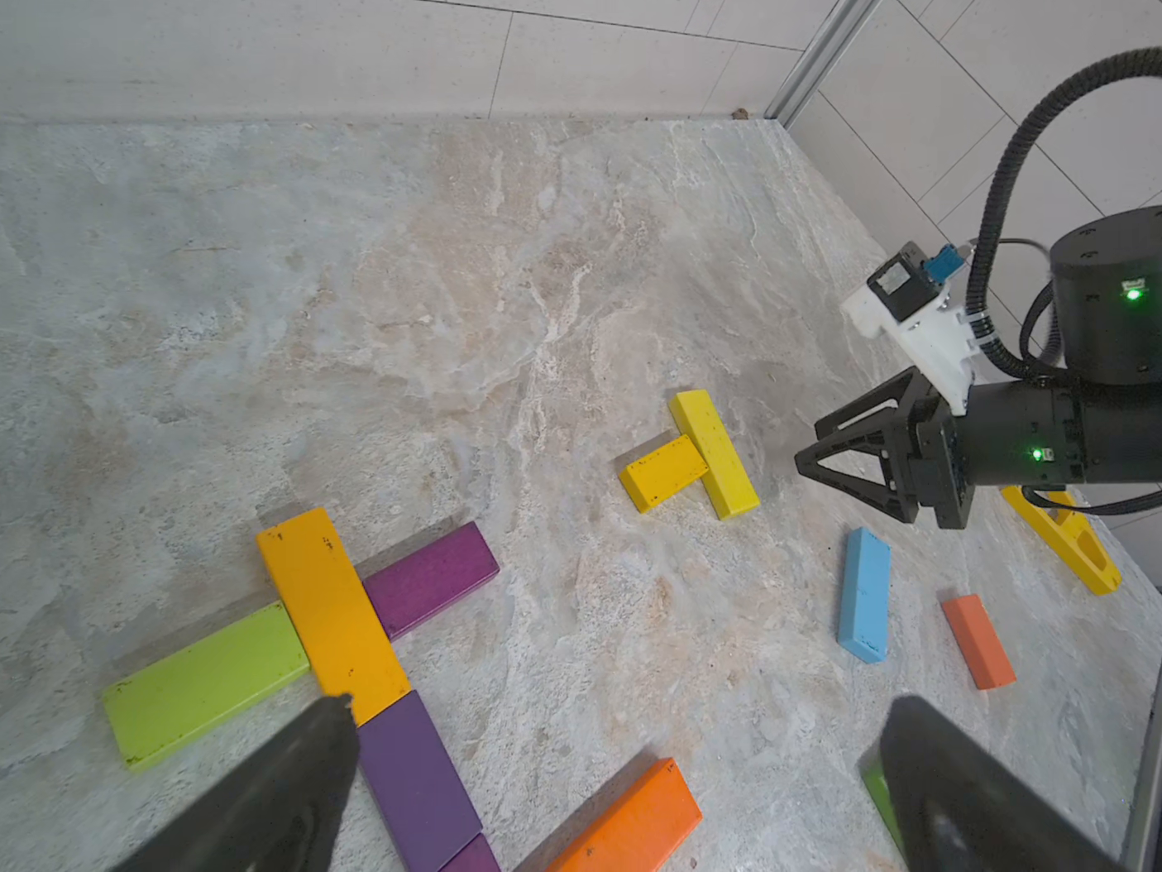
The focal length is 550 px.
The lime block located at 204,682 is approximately 0.030 metres in width.
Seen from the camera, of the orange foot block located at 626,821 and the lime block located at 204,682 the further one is the orange foot block.
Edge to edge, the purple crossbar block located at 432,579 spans 0.028 metres.
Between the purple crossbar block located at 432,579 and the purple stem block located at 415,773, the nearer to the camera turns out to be the purple stem block.
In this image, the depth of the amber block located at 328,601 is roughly 0.238 metres.
